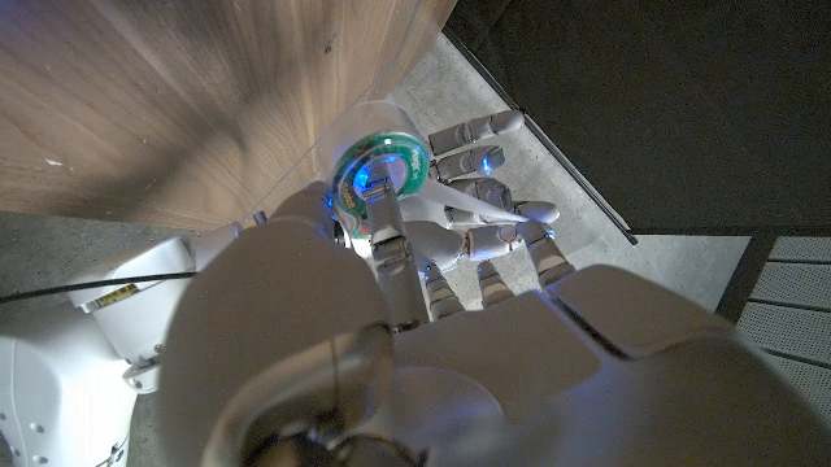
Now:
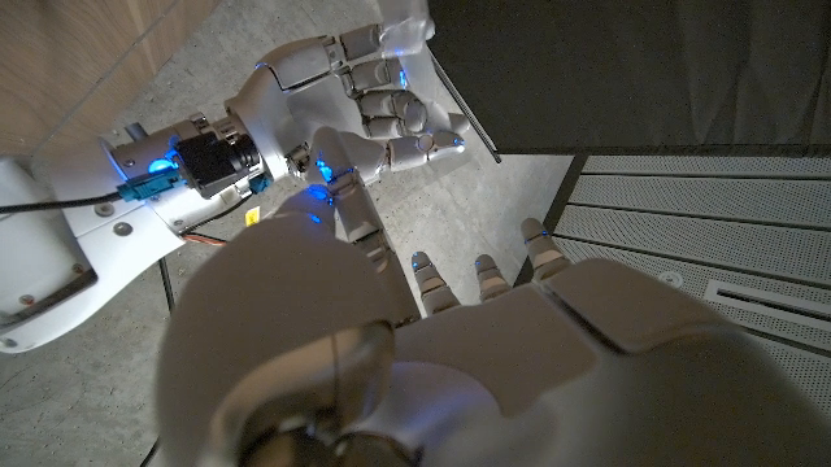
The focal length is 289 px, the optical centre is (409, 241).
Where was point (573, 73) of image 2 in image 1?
[742, 138]
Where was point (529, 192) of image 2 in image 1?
[681, 282]
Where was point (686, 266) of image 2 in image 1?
out of view
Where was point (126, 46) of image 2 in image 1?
[301, 154]
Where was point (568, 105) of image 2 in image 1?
[738, 176]
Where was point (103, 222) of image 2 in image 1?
hidden
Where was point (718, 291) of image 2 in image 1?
out of view
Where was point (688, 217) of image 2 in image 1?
out of view
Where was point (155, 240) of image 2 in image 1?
hidden
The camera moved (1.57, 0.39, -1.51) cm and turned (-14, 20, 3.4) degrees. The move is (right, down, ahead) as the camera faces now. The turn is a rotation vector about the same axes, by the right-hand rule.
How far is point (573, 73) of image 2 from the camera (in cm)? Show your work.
In image 1: (742, 138)
Lens distortion: small, but non-square pixels can throw off triangulation
Estimated depth ≈ 70.1 cm
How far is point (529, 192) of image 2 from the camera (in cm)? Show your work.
In image 1: (681, 282)
Lens distortion: small
Corrected for the turn = (681, 282) rotated by (14, -20, -3.4) degrees = (533, 199)
Parallax in y = 199 − 192 = 7 px, too small to triangulate
Estimated depth ≈ 144.3 cm
